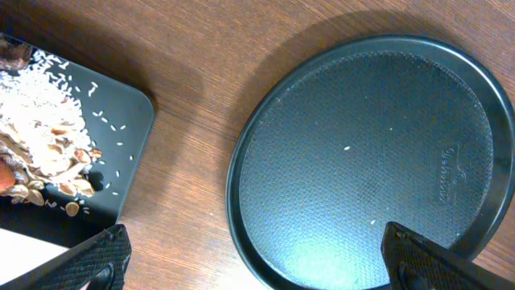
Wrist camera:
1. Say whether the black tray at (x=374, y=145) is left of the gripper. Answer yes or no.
no
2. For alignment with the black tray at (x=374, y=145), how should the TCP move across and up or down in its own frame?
0.143 metres to the right; 0.069 metres down
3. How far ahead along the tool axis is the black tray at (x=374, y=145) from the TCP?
0.218 metres
